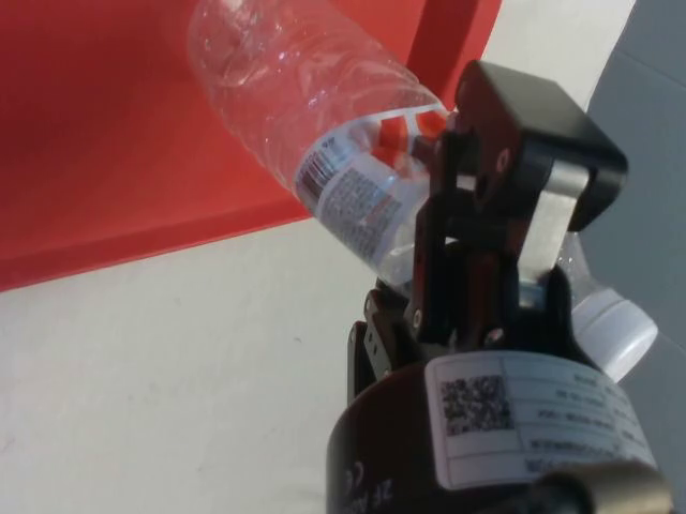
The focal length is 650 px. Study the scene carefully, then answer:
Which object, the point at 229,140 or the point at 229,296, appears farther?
the point at 229,296

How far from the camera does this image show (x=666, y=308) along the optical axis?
1.372m

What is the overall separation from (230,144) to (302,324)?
21.3 centimetres

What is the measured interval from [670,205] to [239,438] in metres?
1.026

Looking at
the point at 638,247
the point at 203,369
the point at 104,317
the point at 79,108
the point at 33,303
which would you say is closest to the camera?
the point at 79,108

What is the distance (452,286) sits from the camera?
0.164 meters

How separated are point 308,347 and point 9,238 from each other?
0.295m

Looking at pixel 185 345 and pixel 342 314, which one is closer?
pixel 185 345

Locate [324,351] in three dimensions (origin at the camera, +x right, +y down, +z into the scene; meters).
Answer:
(-0.019, 0.076, 0.594)

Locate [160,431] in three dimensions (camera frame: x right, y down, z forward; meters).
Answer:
(-0.145, 0.128, 0.517)

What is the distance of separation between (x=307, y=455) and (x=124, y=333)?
14.23 inches

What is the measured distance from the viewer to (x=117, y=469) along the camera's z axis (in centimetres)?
51.7

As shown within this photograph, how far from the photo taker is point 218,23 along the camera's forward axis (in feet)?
0.880

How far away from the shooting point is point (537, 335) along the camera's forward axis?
0.467 feet

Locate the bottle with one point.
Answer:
(322, 129)

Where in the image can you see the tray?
(97, 139)

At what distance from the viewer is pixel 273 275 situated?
474mm

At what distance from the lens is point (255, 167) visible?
39.0 cm

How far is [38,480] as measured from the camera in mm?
464
